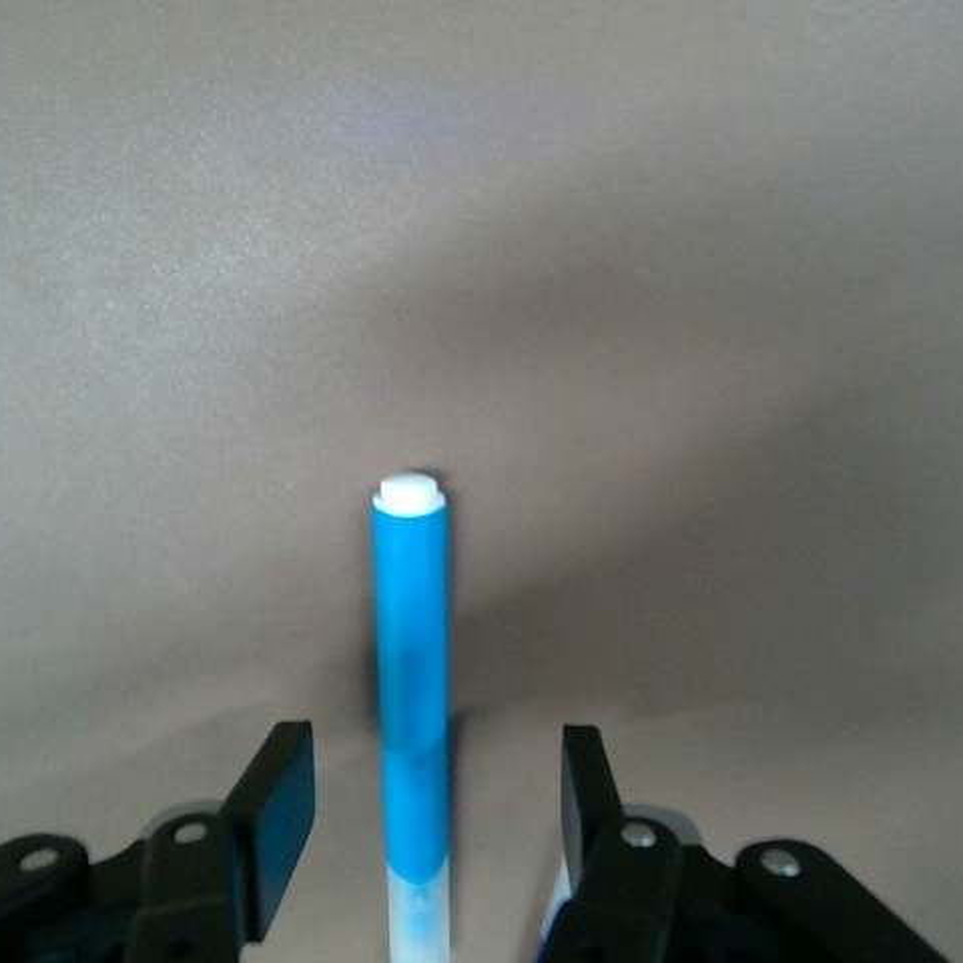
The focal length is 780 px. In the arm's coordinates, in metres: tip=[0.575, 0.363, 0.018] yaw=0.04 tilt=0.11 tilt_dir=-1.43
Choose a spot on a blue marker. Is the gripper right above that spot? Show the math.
Blue marker: at (412, 665)
Spot straight below the gripper: (446, 729)
Error right in the picture: about -0.007 m
Error up in the picture: about 0.017 m
Picture right, in the arm's axes = (cos(yaw), sin(yaw)) = (cos(0.04), sin(0.04)) = (0.999, 0.040)
Picture up, in the arm's axes = (-sin(yaw), cos(yaw)) = (-0.040, 0.999)
Move = error right * picture right + error up * picture up = -0.007 * (0.999, 0.040) + 0.017 * (-0.040, 0.999) = (-0.008, 0.017) m
Target = tip + move = (0.575, 0.363) + (-0.008, 0.017) = (0.567, 0.380) m
Distance to move = sqrt((-0.008)^2 + 0.017^2) = 0.019 m
Lined up (within 0.02 m)? 0.019 < 0.02, so yes
